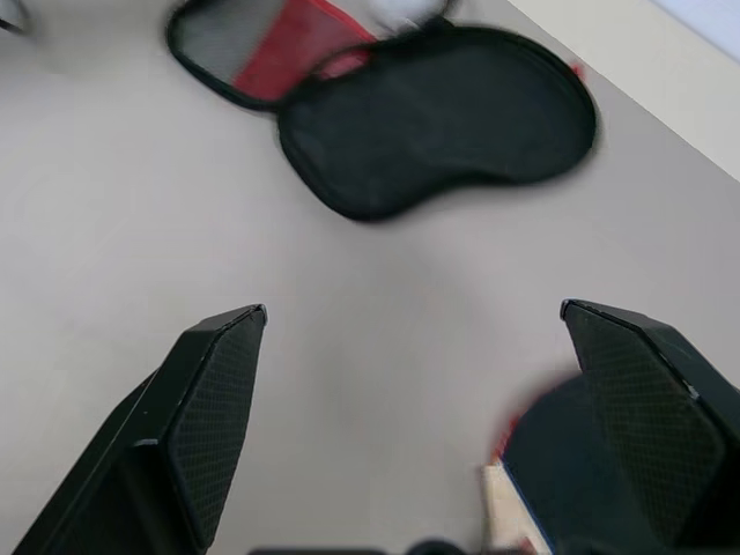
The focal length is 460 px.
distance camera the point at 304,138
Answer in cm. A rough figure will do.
Estimated at 28 cm.
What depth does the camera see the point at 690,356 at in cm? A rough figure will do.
It's about 7 cm away.
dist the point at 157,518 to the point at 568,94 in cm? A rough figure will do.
Looks like 38 cm.
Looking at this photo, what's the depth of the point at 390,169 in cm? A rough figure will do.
Somewhere near 28 cm.
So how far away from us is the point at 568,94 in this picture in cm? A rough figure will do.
The camera is 35 cm from the point at 568,94.
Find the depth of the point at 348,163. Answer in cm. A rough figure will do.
28 cm or so.
